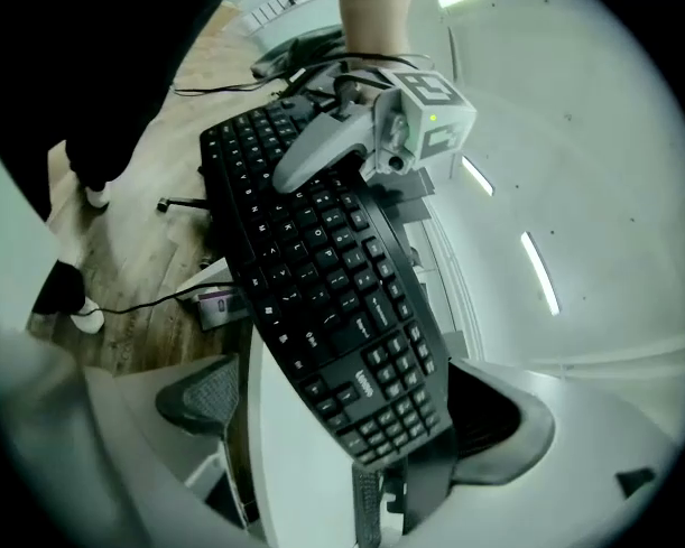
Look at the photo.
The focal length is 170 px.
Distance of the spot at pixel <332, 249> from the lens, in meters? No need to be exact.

Roughly 0.14m

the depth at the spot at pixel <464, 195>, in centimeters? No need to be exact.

Roughly 343cm

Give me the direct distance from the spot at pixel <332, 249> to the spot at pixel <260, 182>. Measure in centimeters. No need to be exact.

Roughly 9cm

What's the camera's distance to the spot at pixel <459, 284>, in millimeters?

Roughly 2971mm

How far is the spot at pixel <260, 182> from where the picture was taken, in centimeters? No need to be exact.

Roughly 13cm

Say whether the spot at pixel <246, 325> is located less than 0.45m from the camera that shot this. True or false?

False

